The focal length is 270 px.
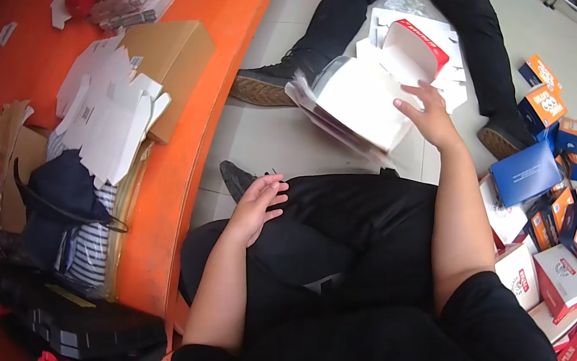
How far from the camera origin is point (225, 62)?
54.2cm

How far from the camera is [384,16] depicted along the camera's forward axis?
0.73 meters

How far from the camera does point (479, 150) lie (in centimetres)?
60.2

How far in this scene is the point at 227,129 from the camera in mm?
707

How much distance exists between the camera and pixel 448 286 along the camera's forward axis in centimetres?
28.4

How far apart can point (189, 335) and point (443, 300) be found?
0.36 metres

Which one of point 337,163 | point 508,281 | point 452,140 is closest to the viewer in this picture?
point 452,140

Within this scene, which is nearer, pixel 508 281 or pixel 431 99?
pixel 431 99

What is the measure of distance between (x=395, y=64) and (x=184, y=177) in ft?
2.09

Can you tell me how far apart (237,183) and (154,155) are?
0.631 ft

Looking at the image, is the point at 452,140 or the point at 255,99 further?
the point at 255,99

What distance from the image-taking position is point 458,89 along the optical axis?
63.3cm

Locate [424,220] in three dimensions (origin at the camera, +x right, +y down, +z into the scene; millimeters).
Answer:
(217, 65, 382)

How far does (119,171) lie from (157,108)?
0.13 m

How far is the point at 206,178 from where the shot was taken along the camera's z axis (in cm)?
67.0

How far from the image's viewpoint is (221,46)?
1.831 ft

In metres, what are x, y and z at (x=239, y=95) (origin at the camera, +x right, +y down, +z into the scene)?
(-0.131, -0.219, 0.653)

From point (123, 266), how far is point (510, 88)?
1124 millimetres

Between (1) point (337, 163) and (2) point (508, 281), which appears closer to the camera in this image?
(2) point (508, 281)

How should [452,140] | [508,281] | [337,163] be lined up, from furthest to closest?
[337,163], [508,281], [452,140]

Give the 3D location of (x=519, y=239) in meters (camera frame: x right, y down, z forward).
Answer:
(0.578, 0.155, 0.465)

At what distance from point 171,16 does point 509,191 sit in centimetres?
102.2

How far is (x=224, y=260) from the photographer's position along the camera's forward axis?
0.36 metres
